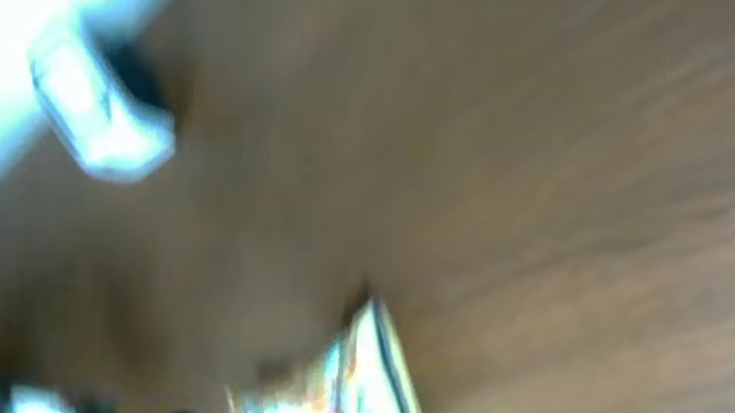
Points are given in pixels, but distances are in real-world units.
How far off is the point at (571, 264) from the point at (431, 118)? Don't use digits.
sixteen centimetres

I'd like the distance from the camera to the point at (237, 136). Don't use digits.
fifty-five centimetres

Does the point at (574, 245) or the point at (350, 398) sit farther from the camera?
the point at (350, 398)

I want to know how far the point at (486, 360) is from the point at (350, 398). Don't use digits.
twelve centimetres

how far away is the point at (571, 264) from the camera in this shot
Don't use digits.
thirty-nine centimetres

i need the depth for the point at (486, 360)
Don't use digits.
forty-two centimetres

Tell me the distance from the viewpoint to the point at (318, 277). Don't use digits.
fifty-one centimetres

